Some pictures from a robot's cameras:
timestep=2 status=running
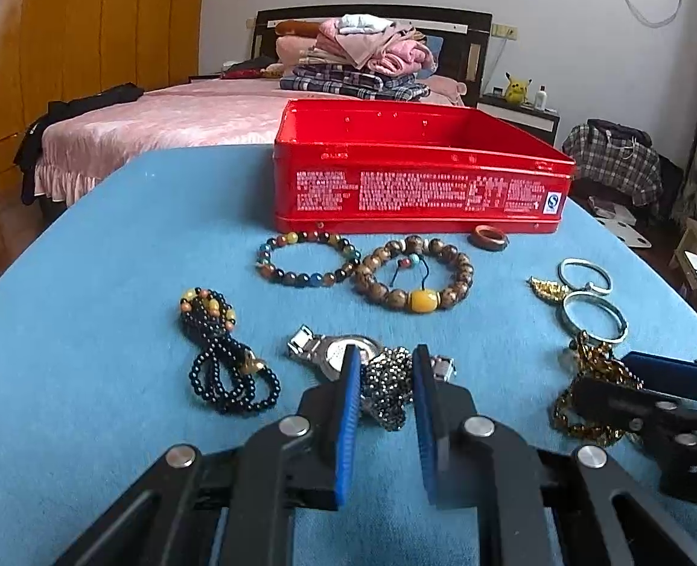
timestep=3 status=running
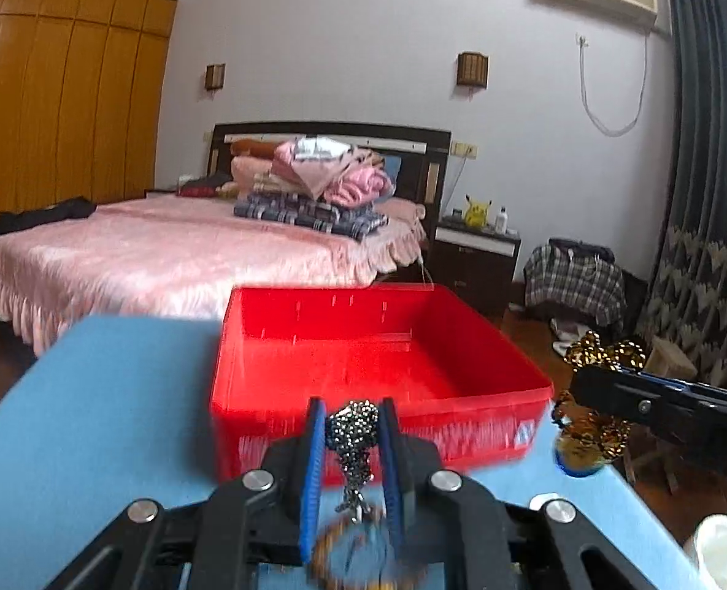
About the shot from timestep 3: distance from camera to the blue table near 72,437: 21.5 centimetres
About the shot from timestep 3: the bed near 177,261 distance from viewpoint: 82.2 centimetres
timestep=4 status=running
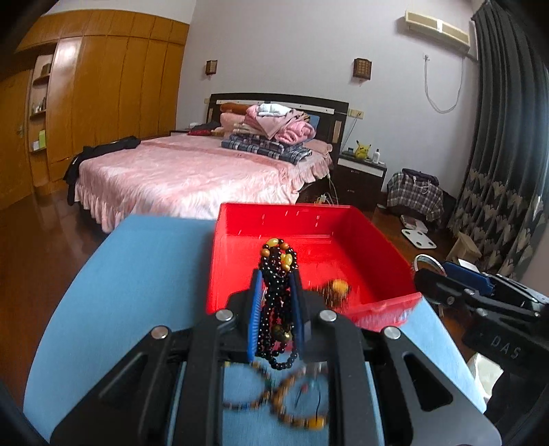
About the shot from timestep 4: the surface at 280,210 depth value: 36.1 centimetres
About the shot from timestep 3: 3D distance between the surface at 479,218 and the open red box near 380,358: 179.1 centimetres
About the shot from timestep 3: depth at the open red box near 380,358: 41.4 centimetres
